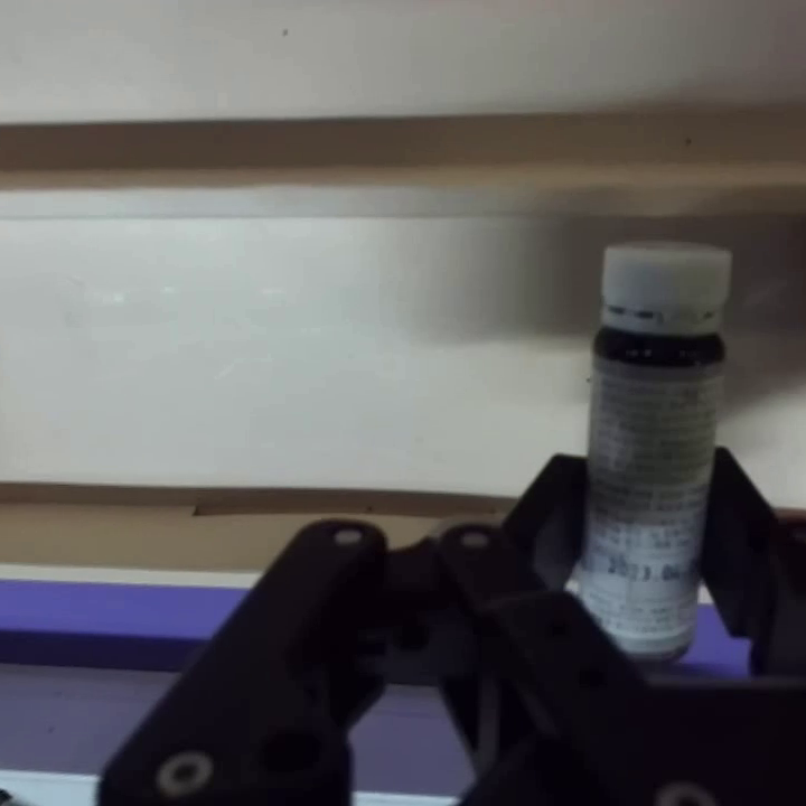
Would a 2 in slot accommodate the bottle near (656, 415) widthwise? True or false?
true
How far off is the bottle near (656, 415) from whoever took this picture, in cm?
14.2 cm
